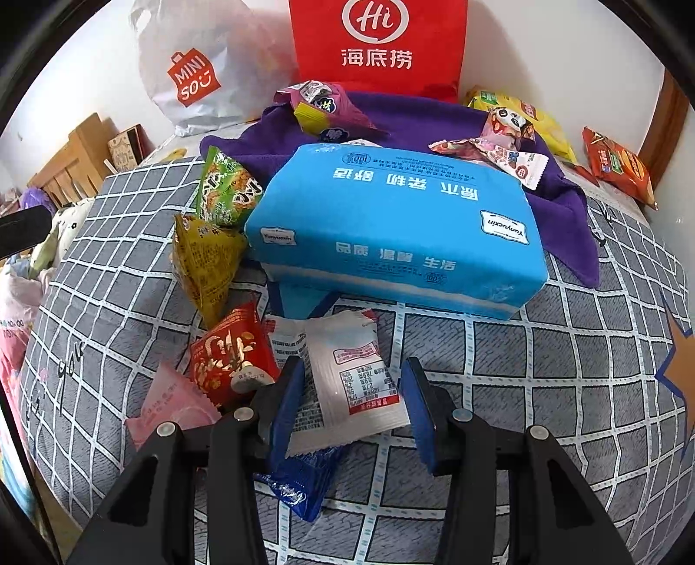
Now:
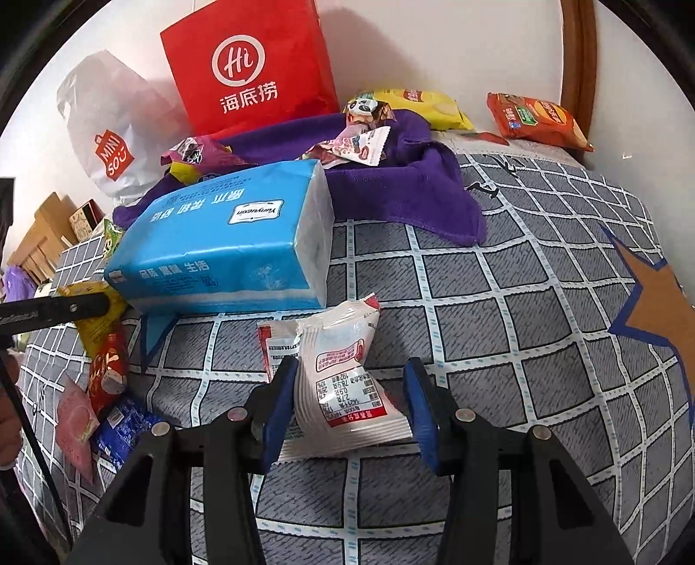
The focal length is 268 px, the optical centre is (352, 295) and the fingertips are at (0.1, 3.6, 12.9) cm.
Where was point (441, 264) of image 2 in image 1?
[575, 299]
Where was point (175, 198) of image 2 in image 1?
[363, 157]
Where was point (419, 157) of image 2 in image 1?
[560, 192]
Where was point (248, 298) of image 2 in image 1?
[455, 299]
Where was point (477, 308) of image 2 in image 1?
[596, 342]
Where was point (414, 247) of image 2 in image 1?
[558, 278]
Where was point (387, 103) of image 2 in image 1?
[531, 123]
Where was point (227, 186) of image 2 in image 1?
[448, 175]
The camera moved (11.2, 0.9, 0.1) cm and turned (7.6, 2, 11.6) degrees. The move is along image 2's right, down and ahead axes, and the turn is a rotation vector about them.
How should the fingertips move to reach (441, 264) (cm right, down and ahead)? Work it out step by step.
Match in image 1: (575, 299)
Lens distortion: too large to triangulate
Estimated depth ≈ 15.9 cm
Right of the camera ≈ 5.5 cm
Down from the camera ≈ -1.9 cm
From the fingertips = (right, down, depth) - fingertips = (5.5, -1.9, 15.9) - (0.1, 3.6, 12.9) = (5.4, -5.5, 3.0) cm
If I closed now, would that point be between the fingertips? no
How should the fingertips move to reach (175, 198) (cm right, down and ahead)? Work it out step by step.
Match in image 1: (363, 157)
Lens distortion: too large to triangulate
Estimated depth ≈ 15.1 cm
Right of the camera ≈ -12.6 cm
Down from the camera ≈ -6.9 cm
From the fingertips = (right, down, depth) - fingertips = (-12.6, -6.9, 15.1) - (0.1, 3.6, 12.9) = (-12.7, -10.5, 2.2) cm
If I closed now, would that point be between the fingertips? no
